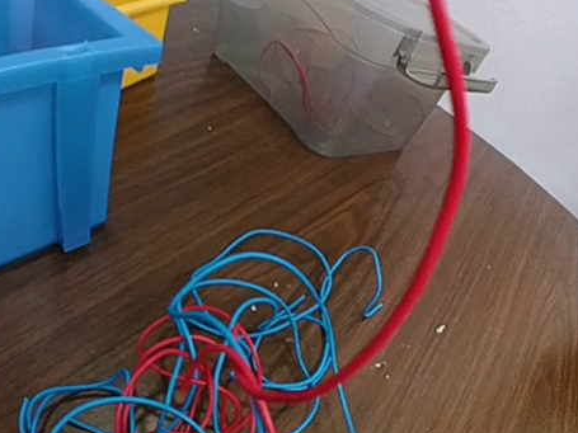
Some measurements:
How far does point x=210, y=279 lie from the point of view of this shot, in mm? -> 223
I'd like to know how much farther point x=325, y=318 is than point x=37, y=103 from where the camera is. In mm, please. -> 90
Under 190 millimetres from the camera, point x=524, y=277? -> no
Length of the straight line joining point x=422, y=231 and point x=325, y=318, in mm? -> 135
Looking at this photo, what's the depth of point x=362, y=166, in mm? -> 361
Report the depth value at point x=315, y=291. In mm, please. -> 243
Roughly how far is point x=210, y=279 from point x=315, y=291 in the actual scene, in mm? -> 61
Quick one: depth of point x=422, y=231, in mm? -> 325
